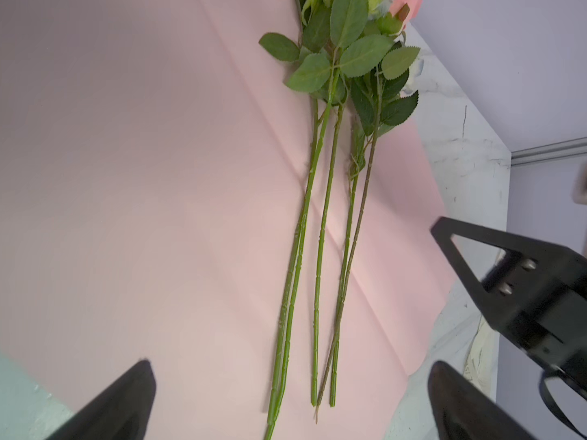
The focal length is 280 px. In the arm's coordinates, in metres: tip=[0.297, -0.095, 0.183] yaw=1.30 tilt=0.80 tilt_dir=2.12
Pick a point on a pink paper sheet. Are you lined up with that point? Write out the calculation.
Pink paper sheet: pixel (109, 124)
Where the gripper would land if lowered straight down: (174, 301)
Error right in the image: about -0.052 m
Error up in the image: about 0.131 m
Image right, in the arm's axes = (cos(yaw), sin(yaw)) = (cos(1.30), sin(1.30)) = (0.267, 0.964)
Image up, in the arm's axes = (-sin(yaw), cos(yaw)) = (-0.964, 0.267)
Move = error right * image right + error up * image up = -0.052 * (0.267, 0.964) + 0.131 * (-0.964, 0.267) = (-0.140, -0.015) m
Goal = tip + move = (0.297, -0.095) + (-0.140, -0.015) = (0.157, -0.110) m
Length of the move = sqrt((-0.140)^2 + (-0.015)^2) = 0.141 m
Lined up (within 0.02 m)? 0.141 >= 0.02, so no
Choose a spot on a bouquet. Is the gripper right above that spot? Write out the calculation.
Bouquet: pixel (348, 53)
Where the gripper would land if lowered straight down: (174, 301)
Error right in the image: about 0.152 m
Error up in the image: about 0.235 m
Image right, in the arm's axes = (cos(yaw), sin(yaw)) = (cos(1.30), sin(1.30)) = (0.267, 0.964)
Image up, in the arm's axes = (-sin(yaw), cos(yaw)) = (-0.964, 0.267)
Move = error right * image right + error up * image up = 0.152 * (0.267, 0.964) + 0.235 * (-0.964, 0.267) = (-0.186, 0.209) m
Goal = tip + move = (0.297, -0.095) + (-0.186, 0.209) = (0.111, 0.114) m
Length of the move = sqrt((-0.186)^2 + 0.209^2) = 0.280 m
Lined up (within 0.02 m)? 0.280 >= 0.02, so no
